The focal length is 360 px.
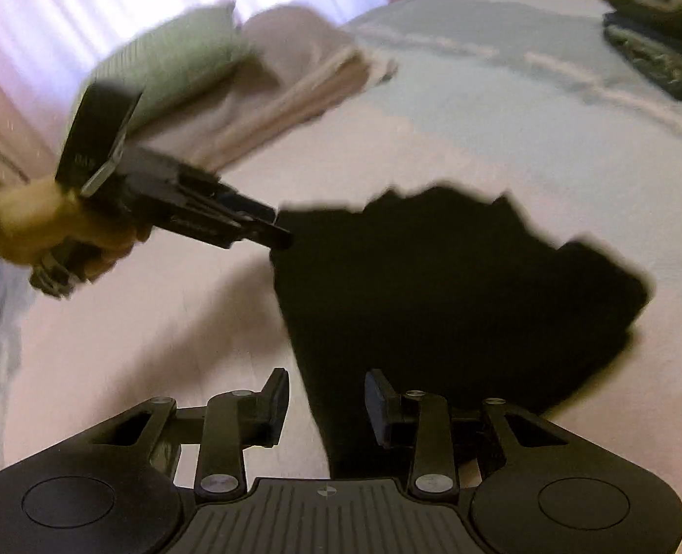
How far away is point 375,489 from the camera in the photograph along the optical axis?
5.6cm

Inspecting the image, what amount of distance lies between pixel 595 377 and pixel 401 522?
0.608 feet

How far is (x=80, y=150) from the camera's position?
0.595ft

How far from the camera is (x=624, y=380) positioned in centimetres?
15.8

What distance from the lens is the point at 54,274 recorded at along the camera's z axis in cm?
21.4

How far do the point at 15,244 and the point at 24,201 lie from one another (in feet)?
0.106

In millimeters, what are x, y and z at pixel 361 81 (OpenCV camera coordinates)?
(38, -325, 544)

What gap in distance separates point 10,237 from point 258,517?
0.268 meters

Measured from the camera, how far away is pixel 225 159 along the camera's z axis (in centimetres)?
54.9

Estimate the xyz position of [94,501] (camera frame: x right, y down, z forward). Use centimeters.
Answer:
(-4.1, 3.7, 4.2)

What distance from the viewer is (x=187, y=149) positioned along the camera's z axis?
51.1cm

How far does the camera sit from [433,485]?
56 millimetres

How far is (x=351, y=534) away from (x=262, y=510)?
15 mm

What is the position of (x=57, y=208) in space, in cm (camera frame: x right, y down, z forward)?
(-19.1, -4.9, 18.9)

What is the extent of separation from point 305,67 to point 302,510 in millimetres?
591

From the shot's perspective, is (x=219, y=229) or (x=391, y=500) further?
(x=219, y=229)

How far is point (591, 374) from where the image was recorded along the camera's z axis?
170 mm

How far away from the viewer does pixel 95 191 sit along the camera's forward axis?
196 millimetres

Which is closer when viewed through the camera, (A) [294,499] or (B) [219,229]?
(A) [294,499]

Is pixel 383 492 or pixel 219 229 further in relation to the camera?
pixel 219 229

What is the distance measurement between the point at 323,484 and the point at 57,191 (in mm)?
256
